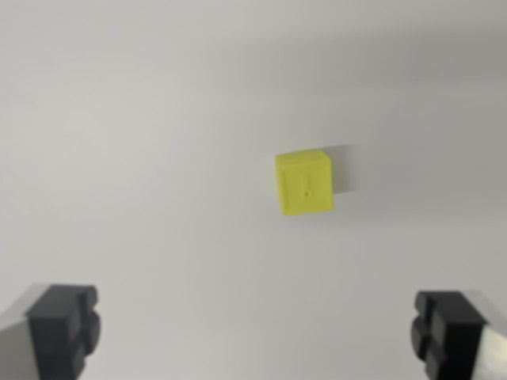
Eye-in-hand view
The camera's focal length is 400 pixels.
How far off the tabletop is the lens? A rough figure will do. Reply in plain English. The lens's height over the tabletop is 44 cm.
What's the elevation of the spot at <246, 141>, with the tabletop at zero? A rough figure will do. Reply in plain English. Relative to the tabletop, the height of the spot at <246, 141> is 0 cm.
